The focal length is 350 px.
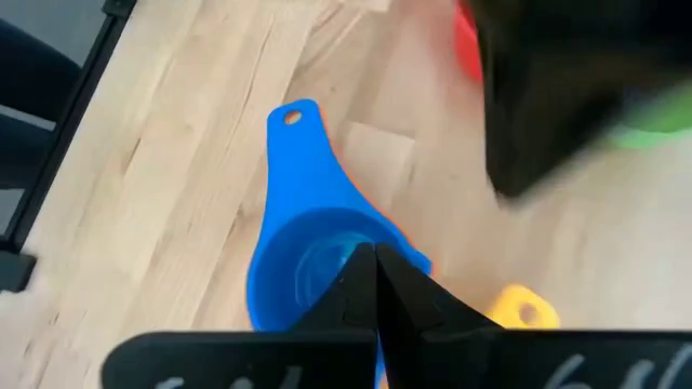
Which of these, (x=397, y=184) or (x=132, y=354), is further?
(x=397, y=184)

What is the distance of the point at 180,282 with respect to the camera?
230 mm

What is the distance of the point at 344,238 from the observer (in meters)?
0.195

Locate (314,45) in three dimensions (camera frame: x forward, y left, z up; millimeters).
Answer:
(242, 19, 105)

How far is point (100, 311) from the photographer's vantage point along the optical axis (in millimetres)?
237

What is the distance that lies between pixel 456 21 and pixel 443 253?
14.9 centimetres

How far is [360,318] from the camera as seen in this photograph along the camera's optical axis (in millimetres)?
62

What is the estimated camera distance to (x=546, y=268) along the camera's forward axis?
0.641 ft

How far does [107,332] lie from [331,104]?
0.214 metres

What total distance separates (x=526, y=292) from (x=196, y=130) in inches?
9.07

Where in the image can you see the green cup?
(649, 119)

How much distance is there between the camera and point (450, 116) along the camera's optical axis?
21.8cm

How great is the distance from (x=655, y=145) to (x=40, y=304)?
1.334ft

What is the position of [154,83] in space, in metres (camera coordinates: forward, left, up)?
(0.258, 0.139, 0.085)

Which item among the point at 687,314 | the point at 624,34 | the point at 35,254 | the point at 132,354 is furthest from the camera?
the point at 35,254

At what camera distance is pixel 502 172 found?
0.120m

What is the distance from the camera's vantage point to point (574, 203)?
198 millimetres

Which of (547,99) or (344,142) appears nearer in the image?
(547,99)
